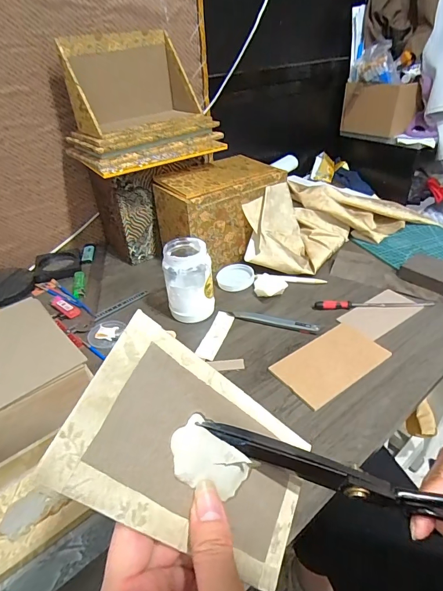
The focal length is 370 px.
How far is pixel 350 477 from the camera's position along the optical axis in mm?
225

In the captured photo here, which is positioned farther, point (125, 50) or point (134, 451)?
point (125, 50)

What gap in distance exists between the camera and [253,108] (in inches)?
44.36

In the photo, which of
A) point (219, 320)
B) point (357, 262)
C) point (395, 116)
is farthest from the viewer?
point (395, 116)

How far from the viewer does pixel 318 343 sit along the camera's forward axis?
0.553 m

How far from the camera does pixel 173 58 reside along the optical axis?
27.94 inches

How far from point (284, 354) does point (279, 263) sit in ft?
0.683

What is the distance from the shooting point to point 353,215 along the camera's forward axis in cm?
82.9

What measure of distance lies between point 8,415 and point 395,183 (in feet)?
4.717

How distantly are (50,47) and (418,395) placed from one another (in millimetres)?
812

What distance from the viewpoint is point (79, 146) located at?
0.670m

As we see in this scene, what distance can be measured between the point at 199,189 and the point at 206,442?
1.731 feet

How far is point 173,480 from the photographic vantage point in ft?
0.620

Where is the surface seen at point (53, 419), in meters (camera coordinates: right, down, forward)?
(-0.200, 0.147, 0.433)

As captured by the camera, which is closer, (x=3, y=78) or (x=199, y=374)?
(x=199, y=374)

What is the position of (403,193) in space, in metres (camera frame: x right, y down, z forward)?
(0.694, -0.387, 1.392)

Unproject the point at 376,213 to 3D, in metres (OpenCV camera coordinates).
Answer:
(0.358, -0.188, 0.845)

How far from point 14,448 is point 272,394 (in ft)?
1.034

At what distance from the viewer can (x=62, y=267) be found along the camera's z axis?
29.54 inches

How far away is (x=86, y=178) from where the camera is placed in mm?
786

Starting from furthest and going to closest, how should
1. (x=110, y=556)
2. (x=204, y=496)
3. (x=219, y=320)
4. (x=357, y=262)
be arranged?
(x=357, y=262) > (x=219, y=320) > (x=204, y=496) > (x=110, y=556)

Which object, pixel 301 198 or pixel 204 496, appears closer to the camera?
pixel 204 496

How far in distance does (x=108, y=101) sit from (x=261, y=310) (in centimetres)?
49.1
